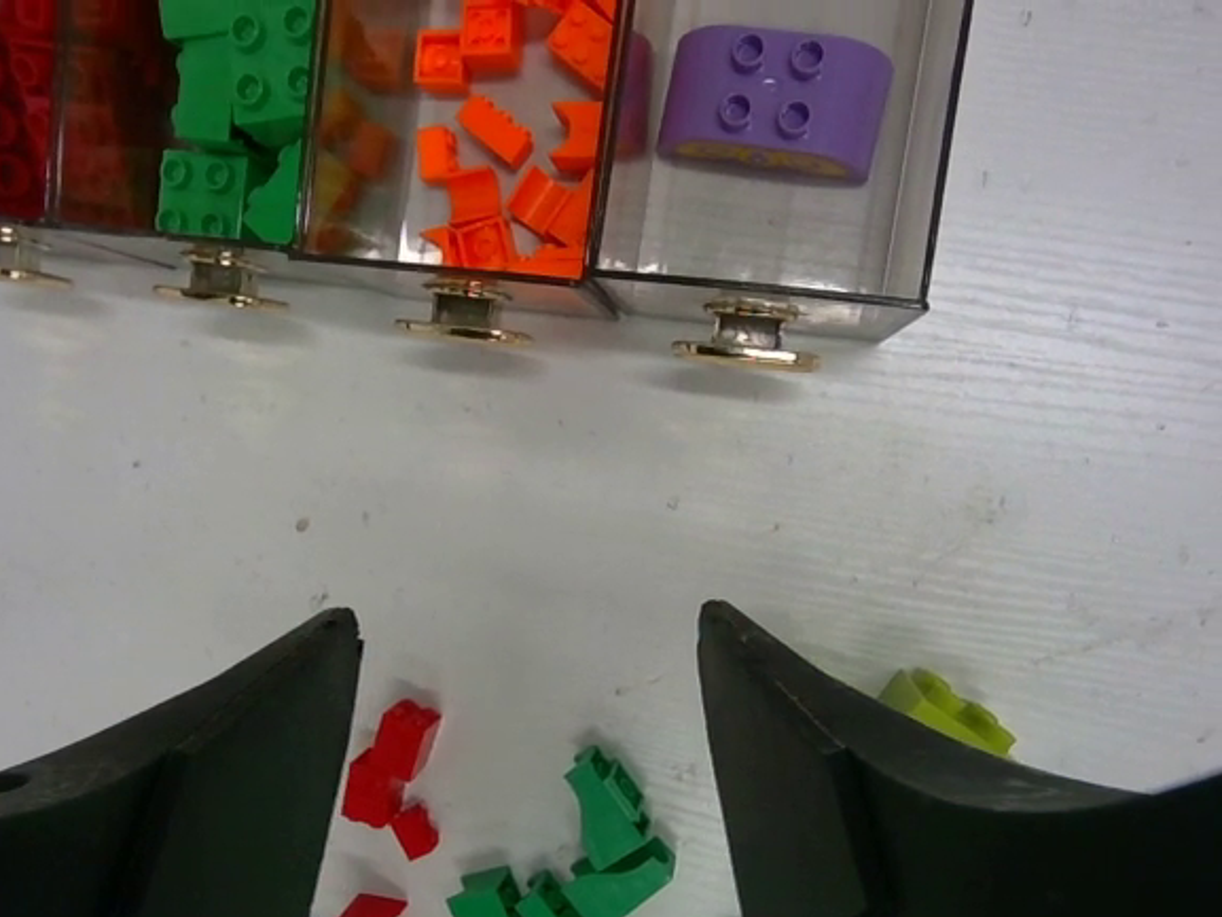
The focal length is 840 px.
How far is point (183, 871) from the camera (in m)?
0.079
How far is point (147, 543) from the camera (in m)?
0.309
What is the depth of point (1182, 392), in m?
0.232
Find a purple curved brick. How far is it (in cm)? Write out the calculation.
Position in the image: (771, 98)
Endpoints: (669, 86), (883, 116)
Size in pixels = √((883 − 669)² + (116 − 86)²) = 216 px
Actual size ≈ 6.1 cm
Depth = focal length × actual size / size in pixels = 840 × 6.1 / 216 = 23.7 cm
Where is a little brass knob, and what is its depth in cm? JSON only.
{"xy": [746, 339], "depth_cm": 22.1}
